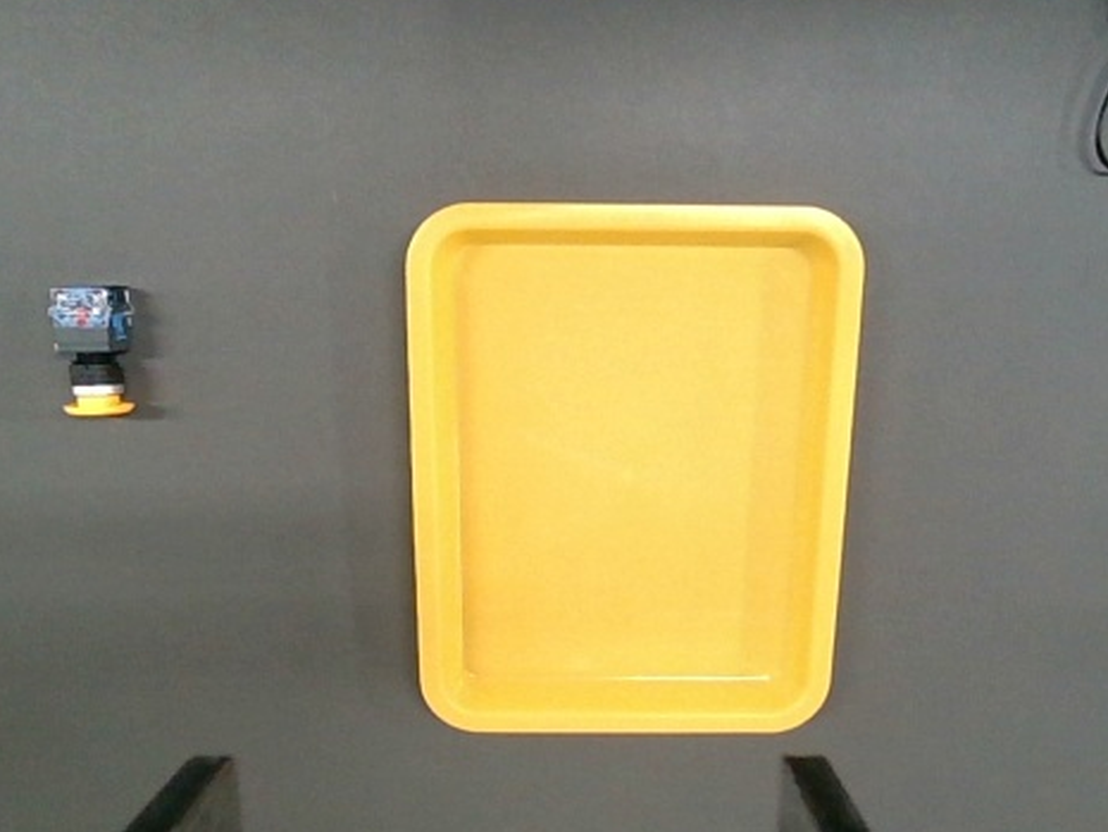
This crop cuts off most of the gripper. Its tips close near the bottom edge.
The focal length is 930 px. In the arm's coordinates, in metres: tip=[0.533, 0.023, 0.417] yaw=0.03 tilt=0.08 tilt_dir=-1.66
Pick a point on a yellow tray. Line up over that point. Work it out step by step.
Yellow tray: pixel (630, 470)
Spot straight below the gripper: (534, 425)
Error right in the image: about 0.060 m
Error up in the image: about -0.031 m
Image right, in the arm's axes = (cos(yaw), sin(yaw)) = (cos(0.03), sin(0.03)) = (1.000, 0.030)
Image up, in the arm's axes = (-sin(yaw), cos(yaw)) = (-0.030, 1.000)
Move = error right * image right + error up * image up = 0.060 * (1.000, 0.030) + (-0.031) * (-0.030, 1.000) = (0.061, -0.029) m
New position = tip + move = (0.533, 0.023) + (0.061, -0.029) = (0.594, -0.006) m
Length of the move = sqrt(0.061^2 + (-0.029)^2) = 0.068 m
Lined up before moving (within 0.02 m)? 0.068 >= 0.02, so no
